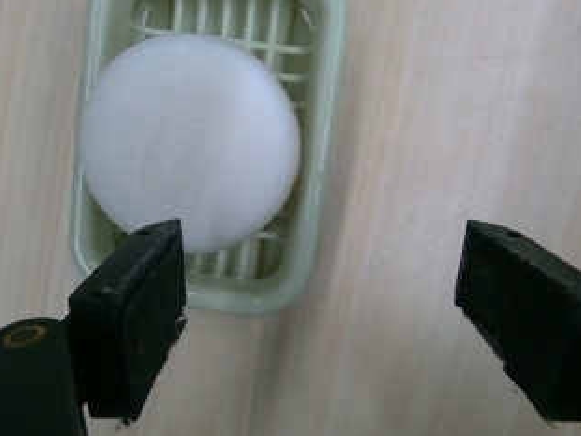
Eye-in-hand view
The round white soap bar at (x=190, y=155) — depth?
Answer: 11.3 cm.
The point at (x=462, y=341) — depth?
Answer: 17.4 cm.
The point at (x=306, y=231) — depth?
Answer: 13.6 cm.
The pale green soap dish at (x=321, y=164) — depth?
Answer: 13.4 cm.
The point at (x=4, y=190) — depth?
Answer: 16.9 cm.
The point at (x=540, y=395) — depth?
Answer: 7.3 cm.
